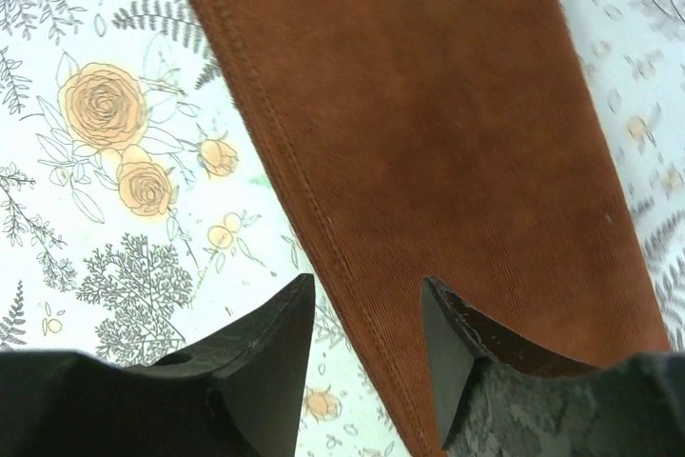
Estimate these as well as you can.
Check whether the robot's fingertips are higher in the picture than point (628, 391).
yes

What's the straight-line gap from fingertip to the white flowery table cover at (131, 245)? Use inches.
5.2

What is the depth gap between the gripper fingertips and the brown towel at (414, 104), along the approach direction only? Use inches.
3.2

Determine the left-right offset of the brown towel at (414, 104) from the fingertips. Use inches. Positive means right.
0.8

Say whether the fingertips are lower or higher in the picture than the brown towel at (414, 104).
lower

